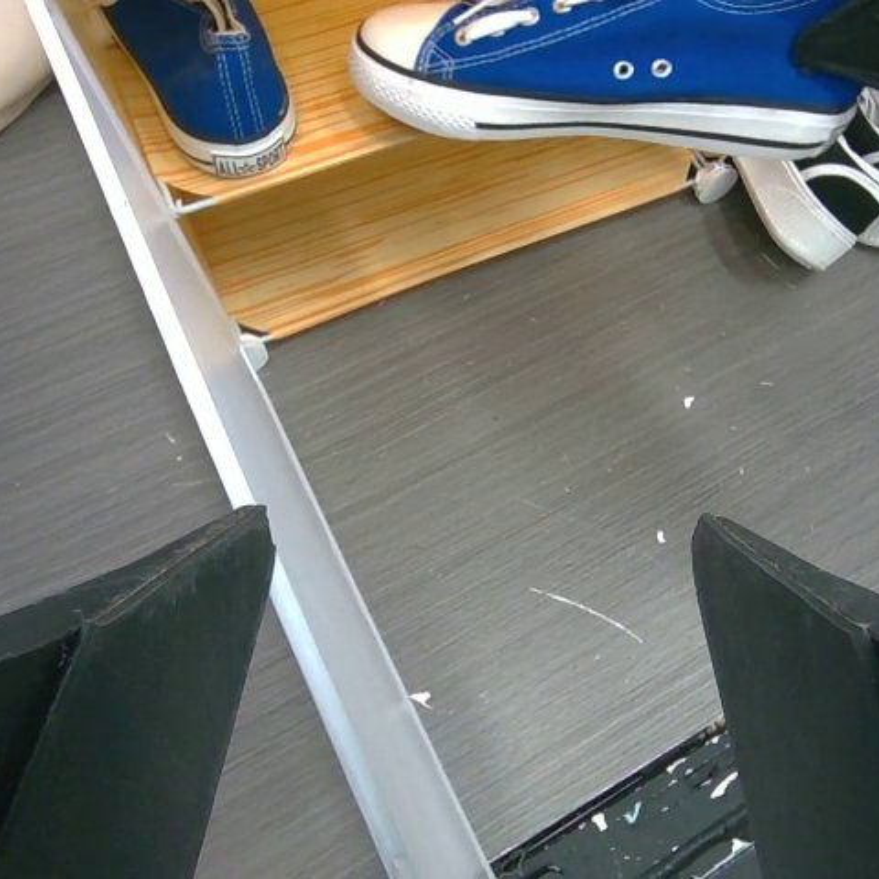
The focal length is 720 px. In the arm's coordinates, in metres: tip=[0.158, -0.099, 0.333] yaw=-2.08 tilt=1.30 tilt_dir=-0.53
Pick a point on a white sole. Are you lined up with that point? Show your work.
White sole: pixel (447, 110)
Spot straight below the gripper: (451, 679)
Offset right in the picture ≈ -0.014 m
Offset up in the picture ≈ 0.246 m
Picture right, in the arm's axes = (cos(yaw), sin(yaw)) = (cos(-2.08), sin(-2.08)) = (-0.487, -0.873)
Picture up, in the arm's axes = (-sin(yaw), cos(yaw)) = (0.873, -0.487)
Move = offset right × picture right + offset up × picture up = -0.014 × (-0.487, -0.873) + 0.246 × (0.873, -0.487) = (0.222, -0.108) m
Target = tip + move = (0.158, -0.099) + (0.222, -0.108) = (0.380, -0.207) m
Length of the move = √(0.222² + (-0.108)²) = 0.247 m
Lined up (within 0.02 m)? 0.247 ≥ 0.02, so no
